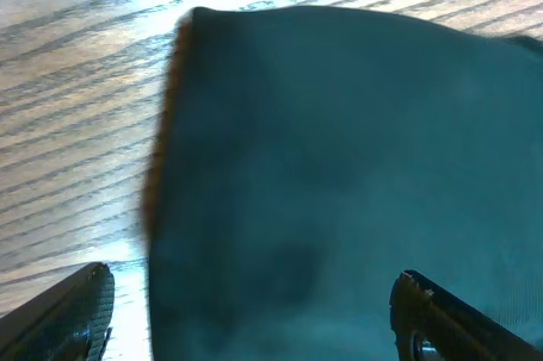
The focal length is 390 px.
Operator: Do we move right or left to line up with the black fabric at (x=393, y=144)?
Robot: right
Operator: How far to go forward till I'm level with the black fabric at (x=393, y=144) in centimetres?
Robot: about 10.2 cm
